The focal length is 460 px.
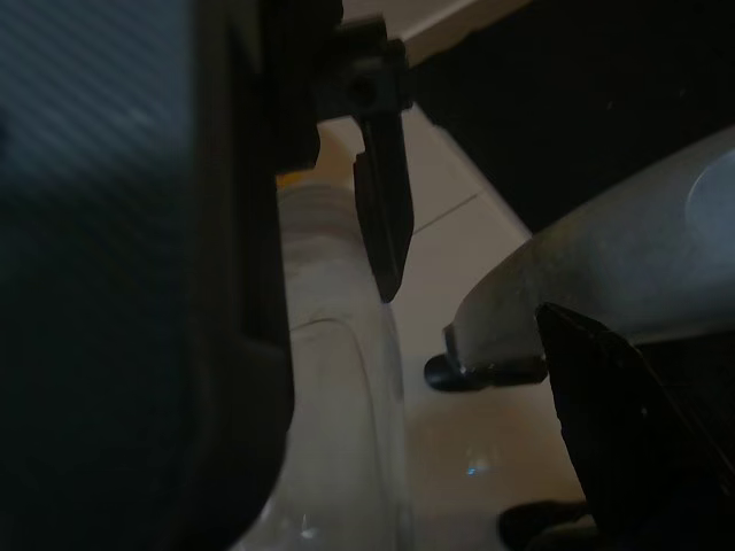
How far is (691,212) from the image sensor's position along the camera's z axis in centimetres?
18.3

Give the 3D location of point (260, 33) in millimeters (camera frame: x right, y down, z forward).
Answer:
(-24, -53, 99)

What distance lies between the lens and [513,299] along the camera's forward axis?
258 millimetres

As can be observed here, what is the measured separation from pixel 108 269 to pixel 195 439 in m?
0.026

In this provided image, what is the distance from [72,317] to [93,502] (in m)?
0.027

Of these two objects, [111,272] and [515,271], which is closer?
[111,272]

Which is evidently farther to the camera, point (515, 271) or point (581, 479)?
point (515, 271)

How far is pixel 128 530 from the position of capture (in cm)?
6.3

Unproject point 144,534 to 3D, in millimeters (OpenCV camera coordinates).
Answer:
(-31, 36, 63)

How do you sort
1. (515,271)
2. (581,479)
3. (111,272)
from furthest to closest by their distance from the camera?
(515,271), (581,479), (111,272)

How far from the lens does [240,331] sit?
67mm

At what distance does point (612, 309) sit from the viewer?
0.190 metres

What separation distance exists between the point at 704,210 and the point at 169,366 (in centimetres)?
20.1

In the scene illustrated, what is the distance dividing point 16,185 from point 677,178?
0.730 ft

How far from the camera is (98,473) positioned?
0.207 ft

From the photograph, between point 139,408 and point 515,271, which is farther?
point 515,271

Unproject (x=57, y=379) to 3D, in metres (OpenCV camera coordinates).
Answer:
(-0.042, 0.014, 0.061)

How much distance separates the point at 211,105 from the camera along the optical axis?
0.064 meters

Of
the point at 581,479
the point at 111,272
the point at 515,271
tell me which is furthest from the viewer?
the point at 515,271

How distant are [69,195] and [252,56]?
0.132ft

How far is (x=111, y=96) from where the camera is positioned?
0.198ft

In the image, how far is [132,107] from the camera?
0.061m
